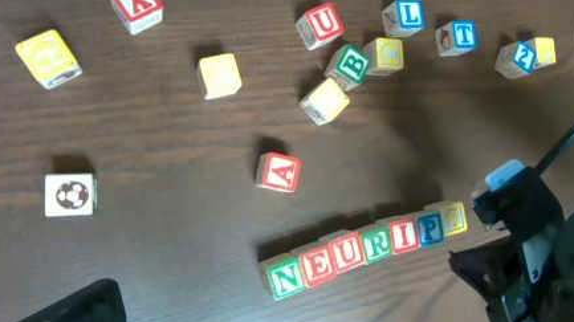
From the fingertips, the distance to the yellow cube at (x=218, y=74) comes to 12 inches.
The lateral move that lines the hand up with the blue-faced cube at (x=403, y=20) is 3 inches right.
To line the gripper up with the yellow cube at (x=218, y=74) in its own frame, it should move 4 inches left and 1 inch down.
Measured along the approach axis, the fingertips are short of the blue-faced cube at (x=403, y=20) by 15 inches.
